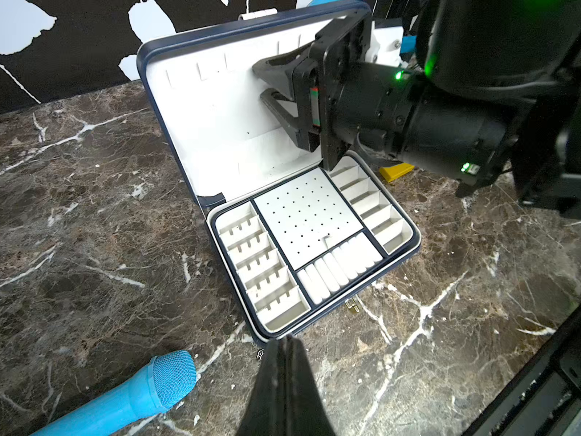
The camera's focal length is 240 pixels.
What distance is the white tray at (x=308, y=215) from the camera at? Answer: About 31.0 cm from the camera.
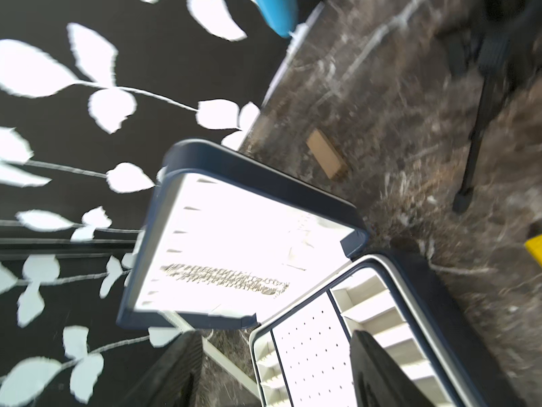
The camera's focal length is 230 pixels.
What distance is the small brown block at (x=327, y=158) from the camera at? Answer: About 30.3 cm from the camera.
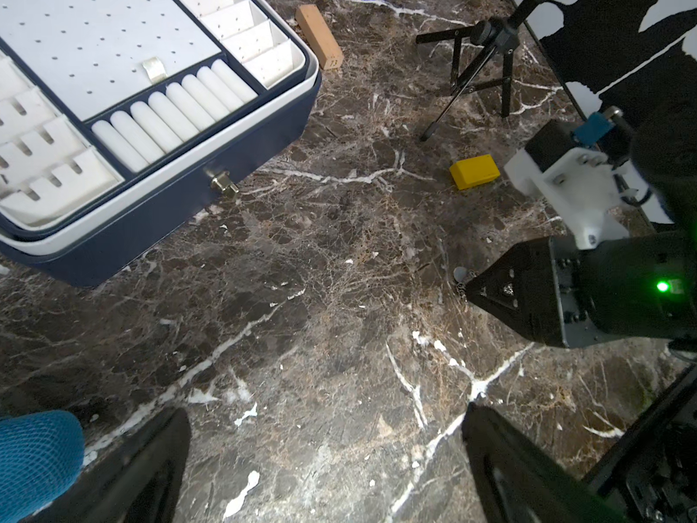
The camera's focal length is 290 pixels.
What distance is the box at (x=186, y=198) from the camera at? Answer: About 20.2 cm from the camera.
